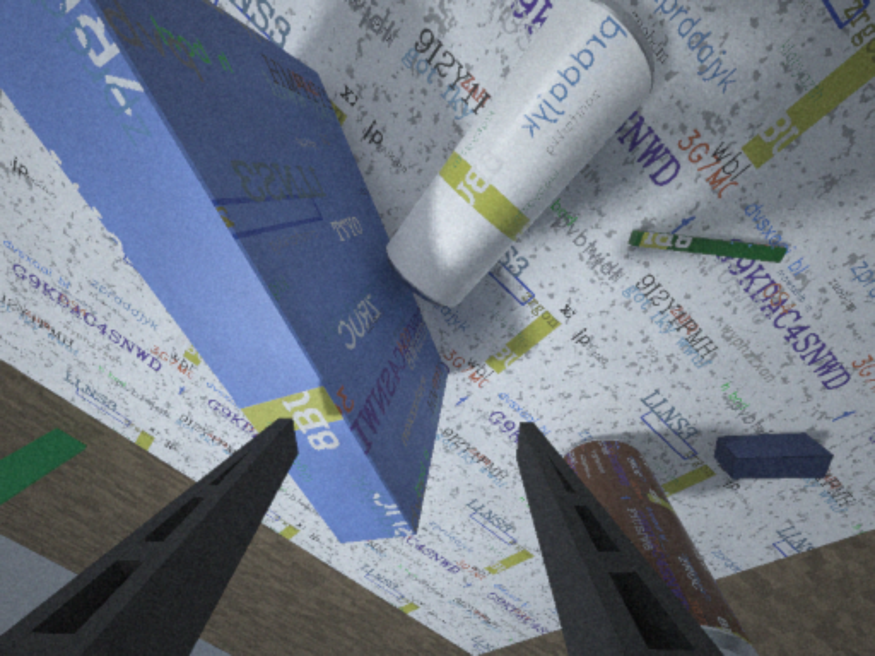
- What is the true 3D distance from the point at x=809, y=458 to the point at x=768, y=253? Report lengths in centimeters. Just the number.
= 14.5
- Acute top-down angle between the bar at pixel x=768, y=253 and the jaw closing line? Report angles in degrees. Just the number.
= 5
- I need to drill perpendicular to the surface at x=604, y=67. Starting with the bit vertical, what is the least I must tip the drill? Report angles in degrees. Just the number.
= 7
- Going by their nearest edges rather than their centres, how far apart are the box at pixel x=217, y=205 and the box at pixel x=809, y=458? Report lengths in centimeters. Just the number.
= 20.4
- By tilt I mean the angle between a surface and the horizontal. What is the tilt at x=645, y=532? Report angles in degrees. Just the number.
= 90
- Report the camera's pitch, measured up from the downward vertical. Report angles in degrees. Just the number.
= 26
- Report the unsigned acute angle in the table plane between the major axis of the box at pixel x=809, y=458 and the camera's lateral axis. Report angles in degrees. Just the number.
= 11
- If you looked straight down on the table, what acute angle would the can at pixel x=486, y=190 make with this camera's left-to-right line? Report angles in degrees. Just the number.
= 51
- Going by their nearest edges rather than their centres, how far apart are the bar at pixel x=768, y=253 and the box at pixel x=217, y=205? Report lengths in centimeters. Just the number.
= 13.6
